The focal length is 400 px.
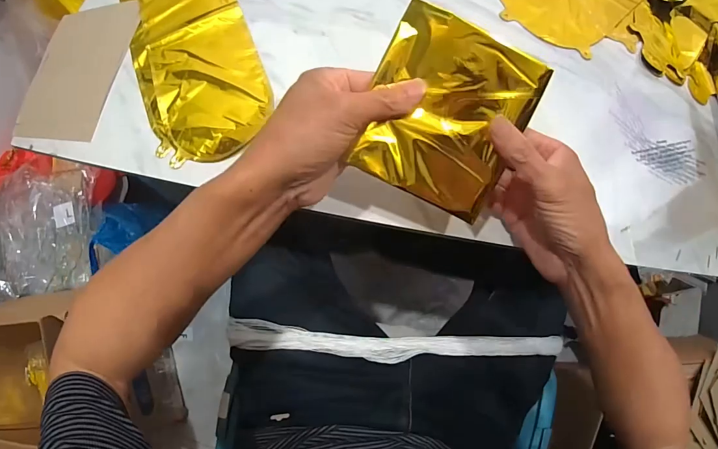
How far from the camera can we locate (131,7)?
41.6cm

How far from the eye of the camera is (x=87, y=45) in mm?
400

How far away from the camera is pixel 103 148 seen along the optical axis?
1.206 feet

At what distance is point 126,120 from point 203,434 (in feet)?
2.58

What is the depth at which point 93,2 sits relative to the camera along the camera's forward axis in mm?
425

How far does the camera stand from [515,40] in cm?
39.4

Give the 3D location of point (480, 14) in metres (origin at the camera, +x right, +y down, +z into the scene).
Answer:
(0.145, -0.238, 0.401)

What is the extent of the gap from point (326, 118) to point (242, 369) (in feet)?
1.31

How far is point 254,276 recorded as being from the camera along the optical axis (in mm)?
526

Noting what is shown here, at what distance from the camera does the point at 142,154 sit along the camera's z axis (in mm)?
363

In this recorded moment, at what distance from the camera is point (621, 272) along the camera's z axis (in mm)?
253

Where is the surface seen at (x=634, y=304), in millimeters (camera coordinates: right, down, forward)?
(217, 69, 257)

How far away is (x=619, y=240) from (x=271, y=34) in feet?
1.40

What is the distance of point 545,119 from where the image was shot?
36.9 centimetres

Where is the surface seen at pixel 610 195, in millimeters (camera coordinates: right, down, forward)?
(257, -23, 349)
